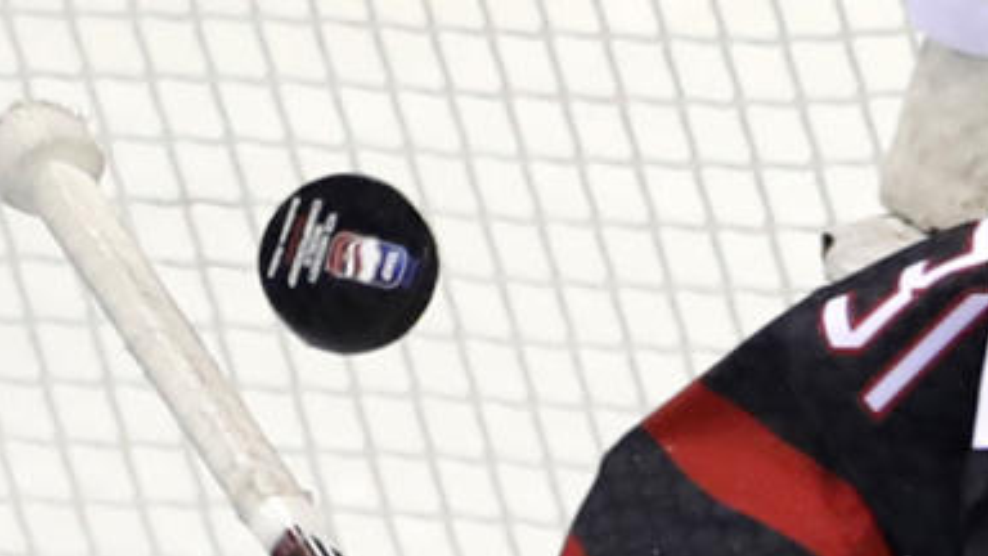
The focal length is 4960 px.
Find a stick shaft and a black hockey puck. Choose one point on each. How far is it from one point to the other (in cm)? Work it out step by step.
Stick shaft: at (235, 446), depth: about 225.1 cm
Black hockey puck: at (348, 263), depth: about 231.0 cm
Difference across the image: about 9.9 cm
Depth difference = 231.0 - 225.1 = 5.9 cm
Total distance = sqrt(difference across the image^2 + depth difference^2) = sqrt(9.9^2 + 5.9^2) = 11.5 cm
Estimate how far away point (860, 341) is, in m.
2.036
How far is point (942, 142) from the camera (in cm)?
254.6
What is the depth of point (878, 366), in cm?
203.3
